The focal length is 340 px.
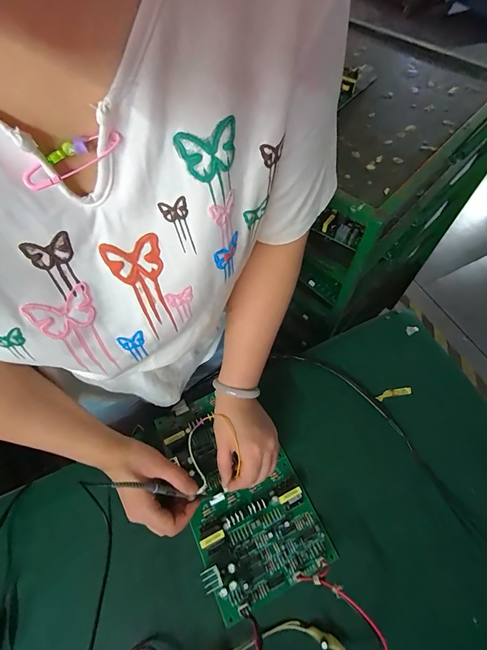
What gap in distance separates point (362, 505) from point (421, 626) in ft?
0.42

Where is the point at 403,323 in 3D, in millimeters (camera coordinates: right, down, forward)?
(277, -2, 588)

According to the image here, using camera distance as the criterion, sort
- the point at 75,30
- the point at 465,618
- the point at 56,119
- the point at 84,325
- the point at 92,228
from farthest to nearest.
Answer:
the point at 465,618, the point at 84,325, the point at 92,228, the point at 56,119, the point at 75,30

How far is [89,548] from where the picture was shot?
48.6 cm

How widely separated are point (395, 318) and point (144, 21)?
0.55 m

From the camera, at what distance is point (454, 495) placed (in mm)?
454

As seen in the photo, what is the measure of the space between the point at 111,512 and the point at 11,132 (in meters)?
0.45

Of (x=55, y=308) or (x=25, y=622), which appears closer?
(x=55, y=308)

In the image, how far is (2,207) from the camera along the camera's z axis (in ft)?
0.62

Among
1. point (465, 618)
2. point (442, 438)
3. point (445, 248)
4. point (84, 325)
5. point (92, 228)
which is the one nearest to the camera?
point (92, 228)

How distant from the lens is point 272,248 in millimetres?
373

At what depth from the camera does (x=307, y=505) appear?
446 millimetres

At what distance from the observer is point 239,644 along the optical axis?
1.247 ft

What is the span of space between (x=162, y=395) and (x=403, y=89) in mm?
726

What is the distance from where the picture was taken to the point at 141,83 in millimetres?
178

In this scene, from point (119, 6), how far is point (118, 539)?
1.678ft

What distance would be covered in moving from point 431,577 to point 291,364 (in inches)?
12.51

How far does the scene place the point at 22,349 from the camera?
0.781 feet

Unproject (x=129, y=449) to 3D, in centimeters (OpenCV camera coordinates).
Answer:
(-13.4, 14.6, 39.9)

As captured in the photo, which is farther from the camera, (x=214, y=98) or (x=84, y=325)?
(x=84, y=325)

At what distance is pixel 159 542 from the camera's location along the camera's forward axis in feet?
1.44

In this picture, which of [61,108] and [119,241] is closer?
[61,108]

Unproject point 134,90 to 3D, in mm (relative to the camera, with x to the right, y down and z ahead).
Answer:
(-58, -124, 180)
